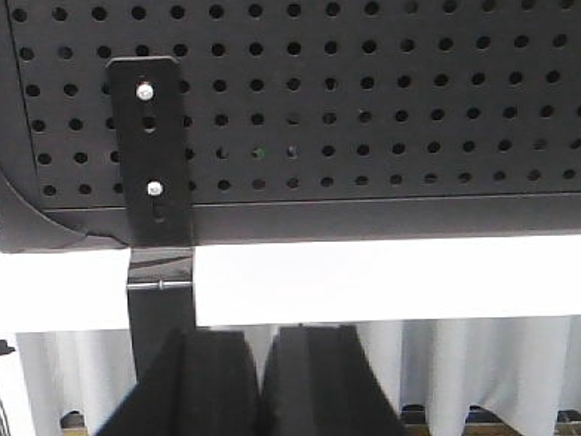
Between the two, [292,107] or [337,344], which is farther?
[292,107]

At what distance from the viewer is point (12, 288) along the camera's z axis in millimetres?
342

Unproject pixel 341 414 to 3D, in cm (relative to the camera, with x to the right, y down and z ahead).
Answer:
(0.6, 2.4, 9.0)

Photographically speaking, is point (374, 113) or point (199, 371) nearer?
point (199, 371)

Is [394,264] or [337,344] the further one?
[394,264]

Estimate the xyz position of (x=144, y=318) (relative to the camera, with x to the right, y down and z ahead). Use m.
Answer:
(-0.067, 0.046, 0.337)

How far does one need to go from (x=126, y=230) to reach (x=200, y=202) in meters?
0.039

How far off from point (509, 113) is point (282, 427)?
0.916 feet

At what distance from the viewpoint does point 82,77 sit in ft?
1.026

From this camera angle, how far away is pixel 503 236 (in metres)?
0.367

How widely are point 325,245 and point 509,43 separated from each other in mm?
125

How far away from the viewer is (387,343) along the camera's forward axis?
1208 mm

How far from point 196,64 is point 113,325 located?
128 millimetres

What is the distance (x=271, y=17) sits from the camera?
310 millimetres

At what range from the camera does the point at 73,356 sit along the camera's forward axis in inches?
48.46

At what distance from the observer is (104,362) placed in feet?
4.060

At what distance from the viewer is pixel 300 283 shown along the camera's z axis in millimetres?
349

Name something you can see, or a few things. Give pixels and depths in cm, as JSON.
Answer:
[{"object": "bracket", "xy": [147, 150], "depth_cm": 32.8}]
